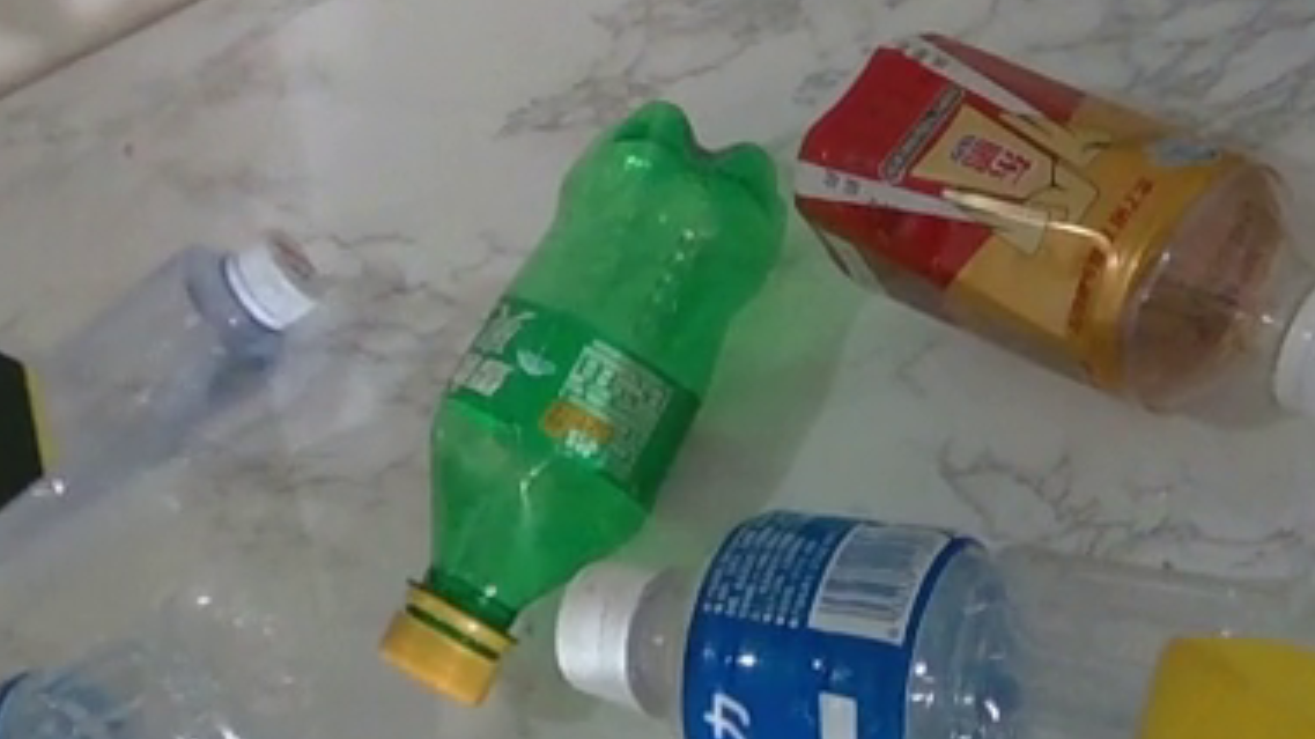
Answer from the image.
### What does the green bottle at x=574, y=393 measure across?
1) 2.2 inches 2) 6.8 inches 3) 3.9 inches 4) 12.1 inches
1) 2.2 inches

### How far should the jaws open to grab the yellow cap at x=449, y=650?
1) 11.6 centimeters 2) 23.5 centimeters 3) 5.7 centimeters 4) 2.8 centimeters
4) 2.8 centimeters

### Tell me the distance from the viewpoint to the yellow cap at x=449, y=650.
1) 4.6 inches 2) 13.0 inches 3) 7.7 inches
2) 13.0 inches

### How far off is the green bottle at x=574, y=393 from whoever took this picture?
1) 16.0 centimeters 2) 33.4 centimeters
2) 33.4 centimeters

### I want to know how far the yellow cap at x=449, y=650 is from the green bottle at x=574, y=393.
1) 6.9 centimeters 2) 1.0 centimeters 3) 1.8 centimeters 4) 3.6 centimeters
1) 6.9 centimeters

